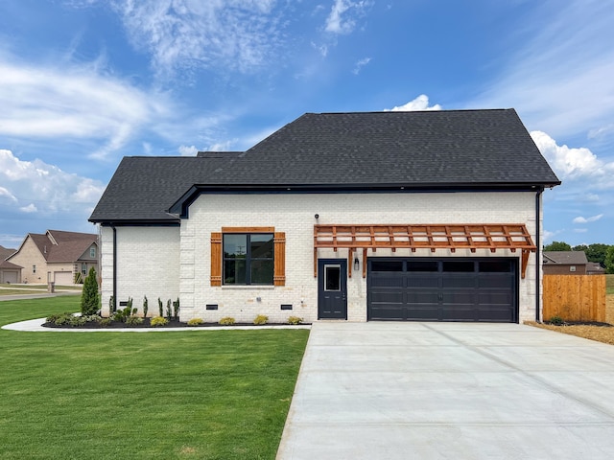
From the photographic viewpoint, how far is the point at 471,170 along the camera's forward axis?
54.9 feet

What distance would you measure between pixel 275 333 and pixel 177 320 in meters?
5.90

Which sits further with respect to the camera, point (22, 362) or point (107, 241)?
point (107, 241)

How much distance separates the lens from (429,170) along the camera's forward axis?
16812 millimetres

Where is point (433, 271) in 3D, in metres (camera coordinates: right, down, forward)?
(5.03, 1.67, 16.48)

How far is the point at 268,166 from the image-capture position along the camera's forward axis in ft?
57.3

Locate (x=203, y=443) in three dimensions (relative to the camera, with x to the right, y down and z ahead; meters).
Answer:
(-1.30, 2.69, 5.21)

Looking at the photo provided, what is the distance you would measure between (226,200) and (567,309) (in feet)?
47.5

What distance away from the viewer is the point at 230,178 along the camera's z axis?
16828 millimetres

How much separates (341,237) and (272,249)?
282 centimetres

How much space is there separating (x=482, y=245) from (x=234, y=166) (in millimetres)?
10402

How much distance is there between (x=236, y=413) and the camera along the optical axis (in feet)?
20.4

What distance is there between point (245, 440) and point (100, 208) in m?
16.7

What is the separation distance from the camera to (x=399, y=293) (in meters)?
16.6

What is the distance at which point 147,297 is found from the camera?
734 inches

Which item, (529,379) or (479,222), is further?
(479,222)

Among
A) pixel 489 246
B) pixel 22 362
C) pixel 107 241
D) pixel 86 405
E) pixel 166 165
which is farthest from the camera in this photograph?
pixel 166 165

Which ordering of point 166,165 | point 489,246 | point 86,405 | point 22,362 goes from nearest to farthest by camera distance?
point 86,405
point 22,362
point 489,246
point 166,165

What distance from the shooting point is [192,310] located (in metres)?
16.7

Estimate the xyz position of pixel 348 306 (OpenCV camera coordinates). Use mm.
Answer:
(1667, 3046, 16500)

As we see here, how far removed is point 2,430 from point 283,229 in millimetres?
11769

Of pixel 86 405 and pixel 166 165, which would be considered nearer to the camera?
pixel 86 405

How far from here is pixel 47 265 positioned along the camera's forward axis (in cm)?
6400
